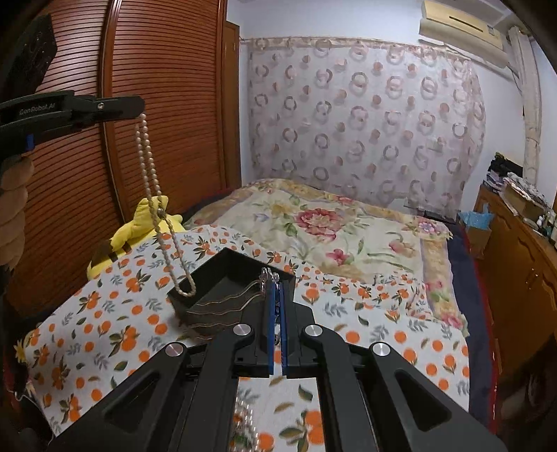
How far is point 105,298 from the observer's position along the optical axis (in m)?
0.289

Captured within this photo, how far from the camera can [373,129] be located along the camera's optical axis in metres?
1.646

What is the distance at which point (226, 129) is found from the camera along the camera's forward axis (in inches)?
48.50

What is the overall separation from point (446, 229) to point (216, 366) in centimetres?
140.5

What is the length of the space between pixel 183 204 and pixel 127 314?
2.966 feet

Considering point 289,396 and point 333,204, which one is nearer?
point 289,396

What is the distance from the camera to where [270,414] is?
0.556 feet

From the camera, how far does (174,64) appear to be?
2.419ft

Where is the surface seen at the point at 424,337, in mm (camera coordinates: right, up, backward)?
(224, -168, -240)

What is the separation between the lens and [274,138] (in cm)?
209.0

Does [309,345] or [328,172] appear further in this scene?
[328,172]

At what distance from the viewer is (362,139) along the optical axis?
173.3cm

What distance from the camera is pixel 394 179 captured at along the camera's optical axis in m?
1.752

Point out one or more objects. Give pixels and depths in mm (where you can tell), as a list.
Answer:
- yellow plush toy (134, 229): 558 mm
- black jewelry box (222, 288): 338 mm
- orange-print cloth (102, 313): 260 mm
- floral bedspread (313, 221): 1115 mm
- wooden wardrobe (155, 102): 744 mm
- necklace (151, 186)

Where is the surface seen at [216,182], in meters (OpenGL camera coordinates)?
(-0.389, 0.275, -1.307)

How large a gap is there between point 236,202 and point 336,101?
1.350 m

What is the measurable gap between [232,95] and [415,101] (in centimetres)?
169.7

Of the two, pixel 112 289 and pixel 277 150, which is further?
pixel 277 150
